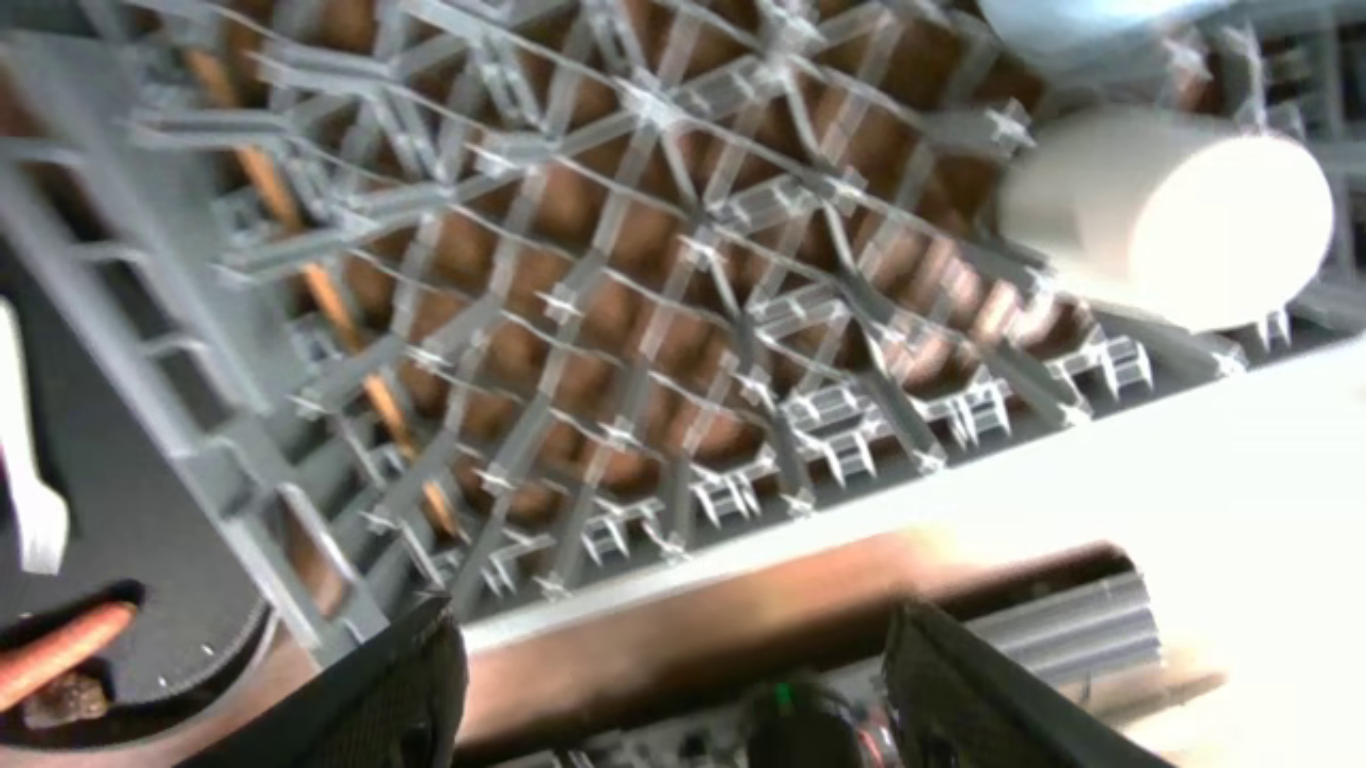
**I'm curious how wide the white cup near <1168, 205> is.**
About 6.5 centimetres

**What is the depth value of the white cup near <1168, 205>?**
About 20.4 centimetres

